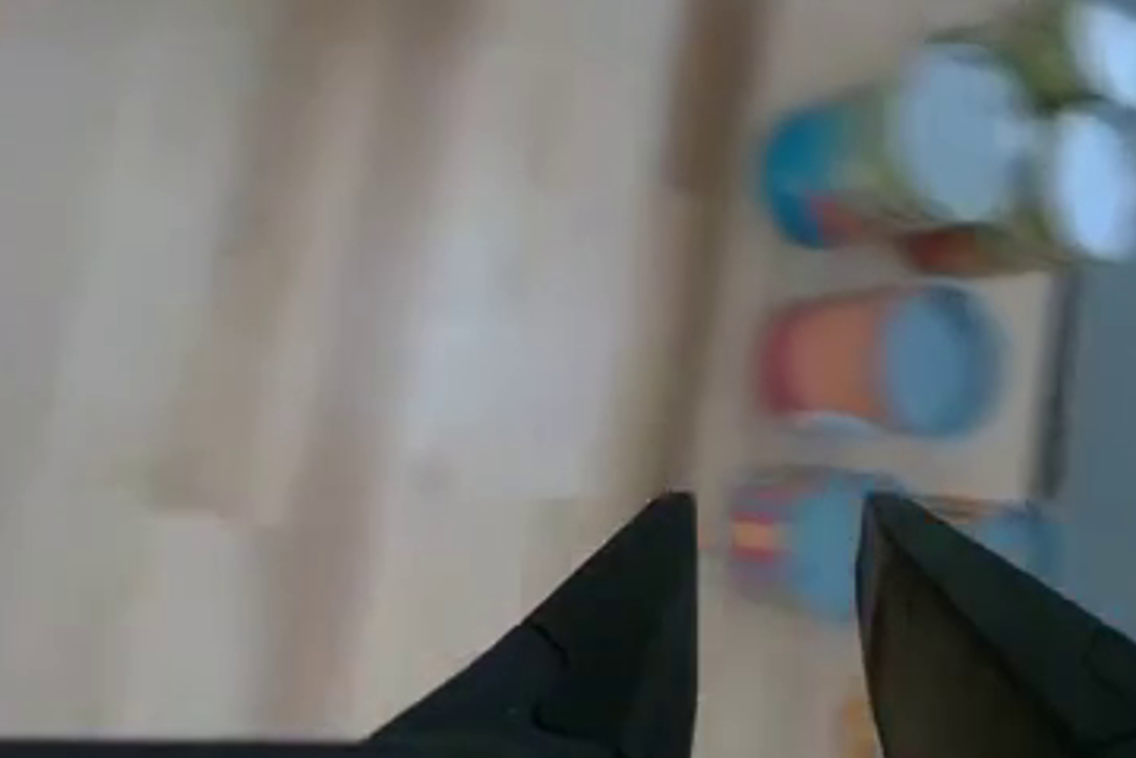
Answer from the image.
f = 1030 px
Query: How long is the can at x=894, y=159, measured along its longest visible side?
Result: 11.3 cm
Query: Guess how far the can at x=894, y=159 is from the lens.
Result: 37.8 cm
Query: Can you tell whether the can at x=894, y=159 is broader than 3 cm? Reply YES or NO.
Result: YES
